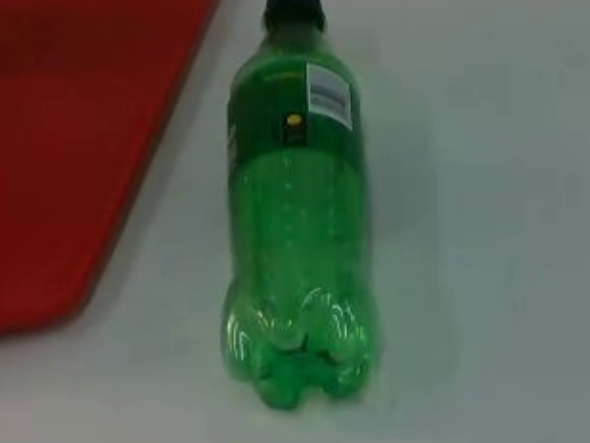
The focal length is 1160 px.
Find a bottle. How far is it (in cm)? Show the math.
Position in the image: (299, 323)
Endpoints: (228, 196), (366, 196)
Span in pixels = 366 - 228 = 138 px
Physical span ~ 5.8 cm
Depth = focal length * physical span / span in pixels = 1160 * 5.8 / 138 = 48.8 cm
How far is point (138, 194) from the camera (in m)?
0.563
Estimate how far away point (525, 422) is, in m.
0.466
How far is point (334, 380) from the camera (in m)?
0.472
